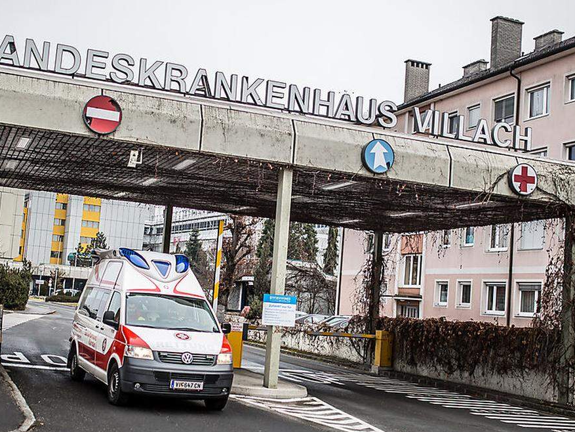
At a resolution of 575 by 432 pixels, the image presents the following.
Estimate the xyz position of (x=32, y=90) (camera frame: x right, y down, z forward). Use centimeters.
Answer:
(-474, -232, 1472)

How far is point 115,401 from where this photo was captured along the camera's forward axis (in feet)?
42.6

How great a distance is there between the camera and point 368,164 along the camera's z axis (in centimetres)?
1742

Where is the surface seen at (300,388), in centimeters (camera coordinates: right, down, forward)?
(29, 378, 1750)

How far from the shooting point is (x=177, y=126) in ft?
52.2

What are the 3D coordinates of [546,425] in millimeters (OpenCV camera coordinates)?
(5401, 4371, 16830)

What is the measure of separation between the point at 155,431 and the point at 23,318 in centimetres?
3450

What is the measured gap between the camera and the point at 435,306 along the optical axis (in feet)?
147

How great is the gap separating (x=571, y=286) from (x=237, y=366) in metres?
8.75

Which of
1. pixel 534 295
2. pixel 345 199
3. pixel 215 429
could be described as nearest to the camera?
pixel 215 429

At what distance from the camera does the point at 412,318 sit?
26.2m

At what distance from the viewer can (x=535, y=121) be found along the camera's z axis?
38.9m

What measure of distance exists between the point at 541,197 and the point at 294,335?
19.0 meters

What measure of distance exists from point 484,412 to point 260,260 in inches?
2413

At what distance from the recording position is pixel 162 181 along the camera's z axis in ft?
69.7

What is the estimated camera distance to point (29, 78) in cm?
1478

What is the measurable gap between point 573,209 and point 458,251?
77.0 ft

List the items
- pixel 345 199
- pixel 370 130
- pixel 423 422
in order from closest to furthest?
pixel 423 422 < pixel 370 130 < pixel 345 199

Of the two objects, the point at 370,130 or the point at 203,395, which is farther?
the point at 370,130

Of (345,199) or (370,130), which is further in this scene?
(345,199)

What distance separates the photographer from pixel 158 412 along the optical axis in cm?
1289

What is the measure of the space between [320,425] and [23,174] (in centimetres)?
1265

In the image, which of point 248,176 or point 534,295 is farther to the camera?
point 534,295
